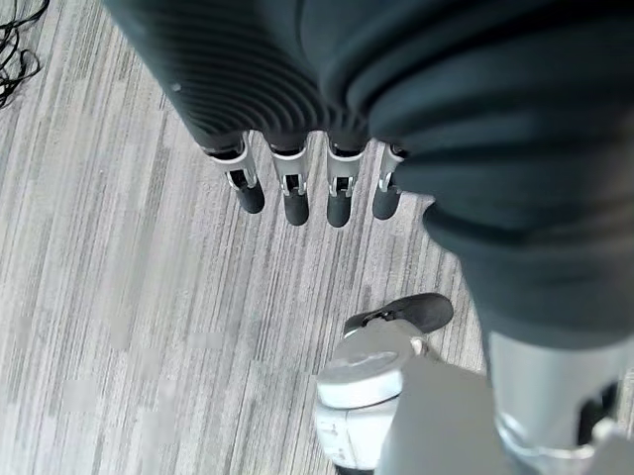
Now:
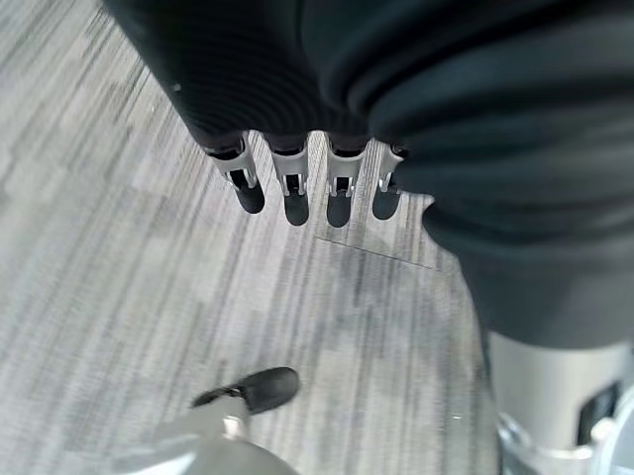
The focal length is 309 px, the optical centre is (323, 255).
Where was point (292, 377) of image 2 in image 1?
[443, 302]
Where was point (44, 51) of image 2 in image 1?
out of view
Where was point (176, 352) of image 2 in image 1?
[325, 279]
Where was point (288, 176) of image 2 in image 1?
on the gripper
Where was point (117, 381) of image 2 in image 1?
[280, 304]
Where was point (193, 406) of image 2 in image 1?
[346, 327]
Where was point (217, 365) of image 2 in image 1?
[363, 291]
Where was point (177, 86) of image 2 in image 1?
on the gripper
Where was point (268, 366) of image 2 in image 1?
[414, 292]
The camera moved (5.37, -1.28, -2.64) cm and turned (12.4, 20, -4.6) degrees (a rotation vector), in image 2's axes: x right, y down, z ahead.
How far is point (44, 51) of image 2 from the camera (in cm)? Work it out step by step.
In image 1: out of view, so can't triangulate
Estimated depth ≈ 58.4 cm
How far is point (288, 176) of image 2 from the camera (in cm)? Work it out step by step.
In image 1: it moves with the camera, so can't triangulate
Estimated depth ≈ 15.3 cm
